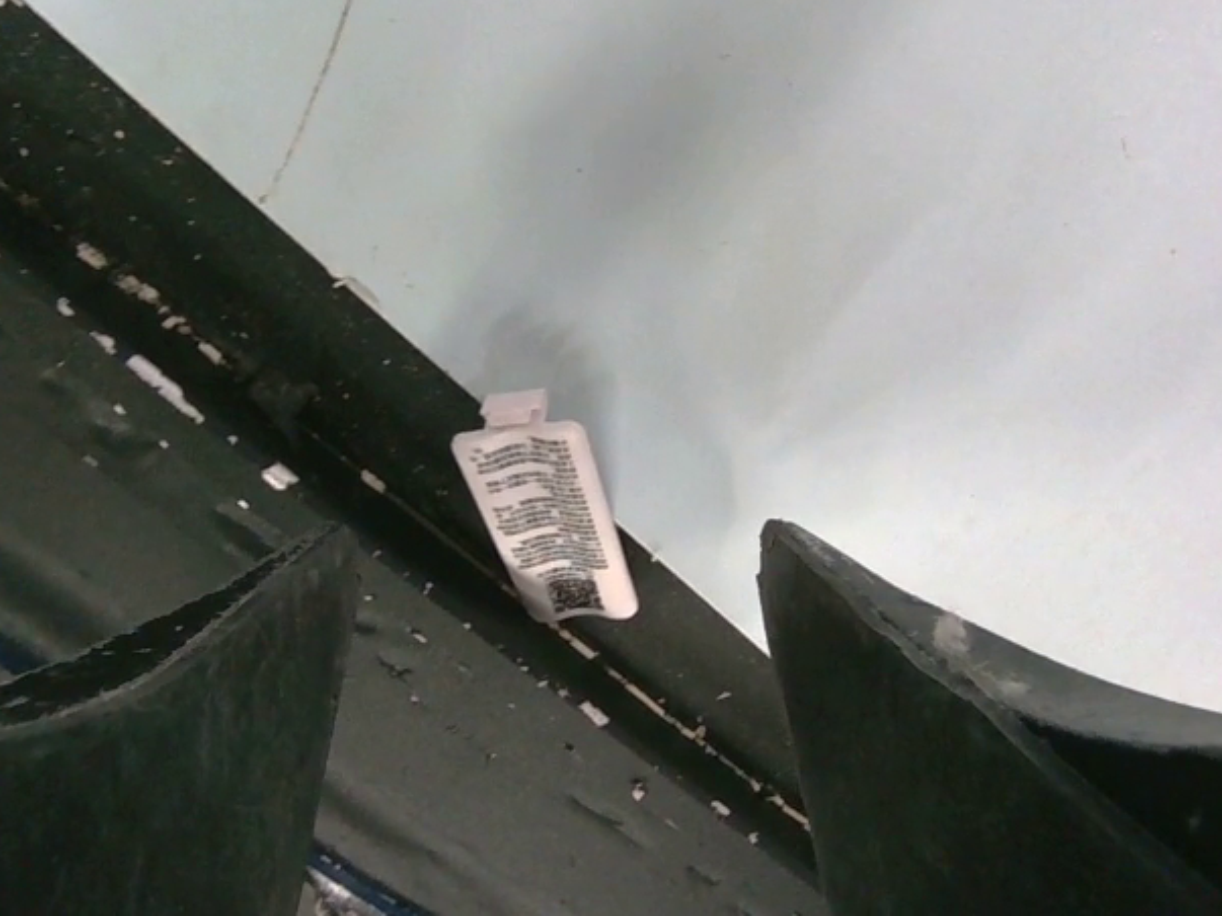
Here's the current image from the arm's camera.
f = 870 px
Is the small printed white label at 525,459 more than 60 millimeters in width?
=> no
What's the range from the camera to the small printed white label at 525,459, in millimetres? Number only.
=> 154
